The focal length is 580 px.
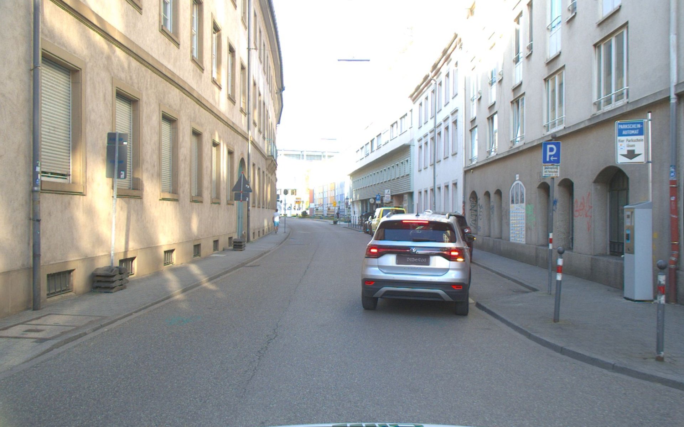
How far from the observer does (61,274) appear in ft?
33.4

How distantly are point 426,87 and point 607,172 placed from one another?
26.7 metres

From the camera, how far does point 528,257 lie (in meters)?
18.2

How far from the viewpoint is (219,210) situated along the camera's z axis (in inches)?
873

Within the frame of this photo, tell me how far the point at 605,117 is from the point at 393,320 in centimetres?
734

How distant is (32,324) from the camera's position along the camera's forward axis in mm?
7676

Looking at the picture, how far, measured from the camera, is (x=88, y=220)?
421 inches

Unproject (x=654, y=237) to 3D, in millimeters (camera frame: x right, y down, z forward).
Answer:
(5661, 486, 10621)

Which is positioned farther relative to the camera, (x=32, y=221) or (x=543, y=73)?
(x=543, y=73)

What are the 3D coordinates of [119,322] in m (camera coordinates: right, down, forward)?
(-3.18, 1.50, 8.03)

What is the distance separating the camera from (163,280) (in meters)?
12.5

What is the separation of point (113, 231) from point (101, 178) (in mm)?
1174

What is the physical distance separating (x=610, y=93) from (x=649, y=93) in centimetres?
177

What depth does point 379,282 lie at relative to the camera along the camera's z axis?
348 inches

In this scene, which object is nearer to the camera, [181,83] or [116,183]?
[116,183]

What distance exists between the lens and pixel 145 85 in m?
13.9

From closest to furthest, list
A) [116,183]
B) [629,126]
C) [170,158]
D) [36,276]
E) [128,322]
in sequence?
[128,322], [36,276], [629,126], [116,183], [170,158]

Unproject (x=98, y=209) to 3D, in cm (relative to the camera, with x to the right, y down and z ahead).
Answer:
(-496, -2, 1145)

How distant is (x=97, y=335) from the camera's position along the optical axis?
729cm

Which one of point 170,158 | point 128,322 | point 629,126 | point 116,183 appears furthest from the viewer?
point 170,158

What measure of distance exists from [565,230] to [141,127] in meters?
11.2

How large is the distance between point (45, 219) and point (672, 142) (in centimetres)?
1069

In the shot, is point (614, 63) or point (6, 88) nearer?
point (6, 88)
